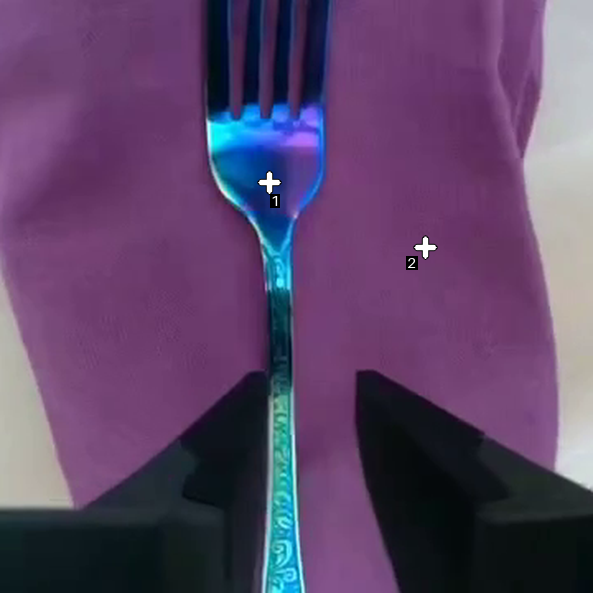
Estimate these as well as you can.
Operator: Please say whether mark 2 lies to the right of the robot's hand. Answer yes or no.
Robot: yes
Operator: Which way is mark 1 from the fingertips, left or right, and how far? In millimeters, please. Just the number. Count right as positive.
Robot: -9
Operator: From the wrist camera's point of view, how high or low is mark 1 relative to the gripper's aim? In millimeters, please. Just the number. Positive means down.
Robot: -41
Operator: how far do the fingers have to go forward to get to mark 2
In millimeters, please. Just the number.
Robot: 23
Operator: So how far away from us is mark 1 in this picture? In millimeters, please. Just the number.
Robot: 111
